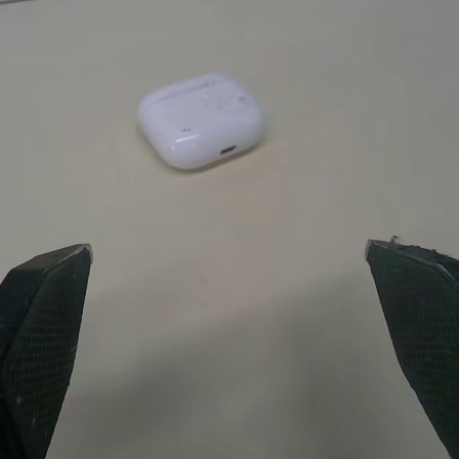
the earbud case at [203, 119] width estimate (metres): 0.05
